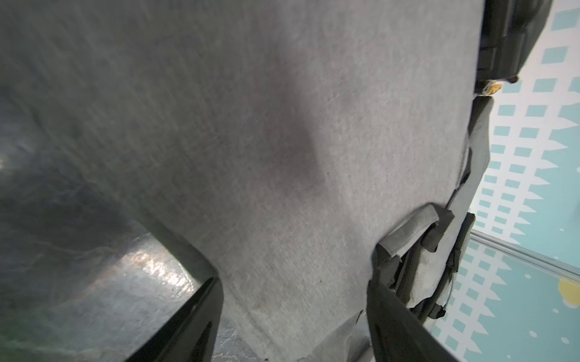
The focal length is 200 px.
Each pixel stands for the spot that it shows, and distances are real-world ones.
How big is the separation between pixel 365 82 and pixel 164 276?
0.512 ft

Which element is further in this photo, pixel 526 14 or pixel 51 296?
pixel 526 14

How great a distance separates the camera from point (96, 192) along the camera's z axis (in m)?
0.088

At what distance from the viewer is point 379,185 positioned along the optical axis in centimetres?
16.0

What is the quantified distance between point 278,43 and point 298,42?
10mm

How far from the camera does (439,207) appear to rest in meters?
0.251

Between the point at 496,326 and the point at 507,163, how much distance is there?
504mm

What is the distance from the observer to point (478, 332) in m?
0.670

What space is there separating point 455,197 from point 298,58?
0.399 metres

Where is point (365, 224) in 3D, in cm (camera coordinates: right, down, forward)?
(6.1, 3.7, 16.6)

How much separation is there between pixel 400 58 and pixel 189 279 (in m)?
0.185

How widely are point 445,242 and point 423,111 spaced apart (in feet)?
1.215

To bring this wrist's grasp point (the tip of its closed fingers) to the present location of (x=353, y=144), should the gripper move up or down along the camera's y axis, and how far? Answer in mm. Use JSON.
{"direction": "up", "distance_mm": 70}

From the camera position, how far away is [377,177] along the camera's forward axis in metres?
0.154

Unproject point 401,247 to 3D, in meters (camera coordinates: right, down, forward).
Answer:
(0.109, 0.066, 0.201)

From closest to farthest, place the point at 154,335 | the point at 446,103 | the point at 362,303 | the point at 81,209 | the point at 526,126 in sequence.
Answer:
the point at 154,335
the point at 81,209
the point at 446,103
the point at 362,303
the point at 526,126

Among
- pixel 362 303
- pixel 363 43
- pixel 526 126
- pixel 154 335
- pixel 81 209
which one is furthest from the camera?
pixel 526 126

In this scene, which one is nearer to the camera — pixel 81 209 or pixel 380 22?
pixel 81 209

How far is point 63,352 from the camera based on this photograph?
0.095 m

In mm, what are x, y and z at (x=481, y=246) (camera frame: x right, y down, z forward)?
(774, 264, 821)

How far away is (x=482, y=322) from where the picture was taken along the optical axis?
0.679 meters

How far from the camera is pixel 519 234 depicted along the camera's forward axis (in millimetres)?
704

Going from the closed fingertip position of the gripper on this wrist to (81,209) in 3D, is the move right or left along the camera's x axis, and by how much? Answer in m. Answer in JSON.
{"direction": "left", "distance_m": 0.090}

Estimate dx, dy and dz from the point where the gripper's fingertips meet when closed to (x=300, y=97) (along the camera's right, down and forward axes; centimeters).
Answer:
(0.5, -8.7, 0.4)

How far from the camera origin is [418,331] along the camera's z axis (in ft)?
0.214

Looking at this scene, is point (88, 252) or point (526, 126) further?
point (526, 126)

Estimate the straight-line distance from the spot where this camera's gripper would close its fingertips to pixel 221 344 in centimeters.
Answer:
10.5
